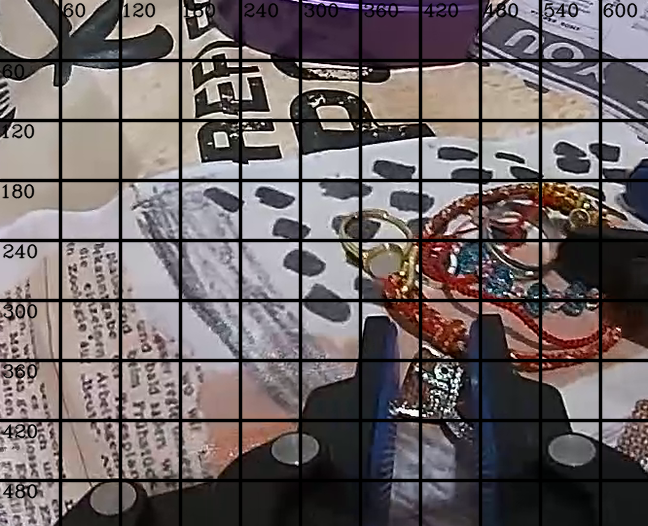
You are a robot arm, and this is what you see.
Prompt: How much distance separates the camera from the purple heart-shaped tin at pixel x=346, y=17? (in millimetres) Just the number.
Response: 180

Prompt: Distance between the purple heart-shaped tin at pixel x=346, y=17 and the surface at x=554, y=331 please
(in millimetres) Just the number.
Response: 117

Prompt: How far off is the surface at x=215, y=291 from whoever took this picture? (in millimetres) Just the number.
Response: 138

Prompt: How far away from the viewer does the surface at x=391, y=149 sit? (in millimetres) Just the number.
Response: 170

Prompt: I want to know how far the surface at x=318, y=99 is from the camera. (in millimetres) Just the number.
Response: 181

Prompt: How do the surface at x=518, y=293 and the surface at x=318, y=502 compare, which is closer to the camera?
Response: surface at x=318, y=502

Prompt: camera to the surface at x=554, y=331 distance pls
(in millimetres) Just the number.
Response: 131

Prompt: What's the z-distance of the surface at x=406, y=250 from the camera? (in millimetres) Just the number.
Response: 151

